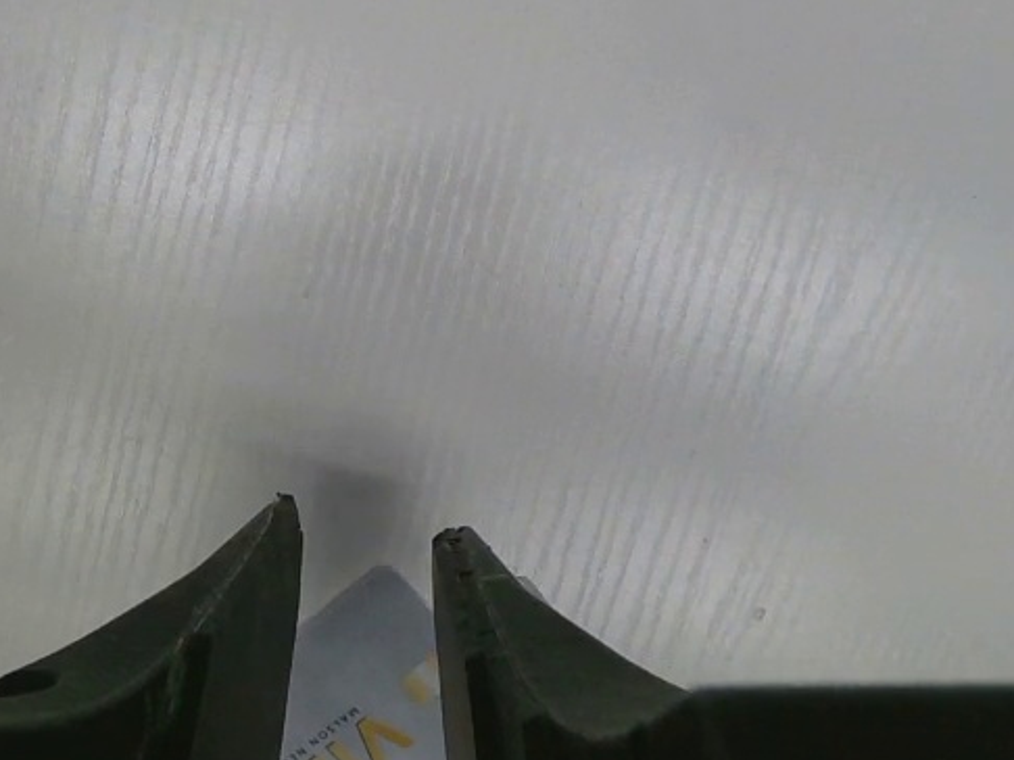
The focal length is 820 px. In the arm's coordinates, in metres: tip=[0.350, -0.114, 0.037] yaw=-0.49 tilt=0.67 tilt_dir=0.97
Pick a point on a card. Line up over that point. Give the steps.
Card: pixel (349, 746)
Going straight down, the gripper lands at: (358, 515)
Offset right in the picture ≈ -0.003 m
Offset up in the picture ≈ -0.054 m
Picture right, in the arm's axes = (cos(yaw), sin(yaw)) = (cos(-0.49), sin(-0.49)) = (0.882, -0.471)
Picture up, in the arm's axes = (-sin(yaw), cos(yaw)) = (0.471, 0.882)
Move = offset right × picture right + offset up × picture up = -0.003 × (0.882, -0.471) + (-0.054) × (0.471, 0.882) = (-0.028, -0.046) m
Target = tip + move = (0.350, -0.114) + (-0.028, -0.046) = (0.322, -0.160) m
Length of the move = √((-0.028)² + (-0.046)²) = 0.054 m
Lined up already (within 0.02 m)? 0.054 ≥ 0.02, so no
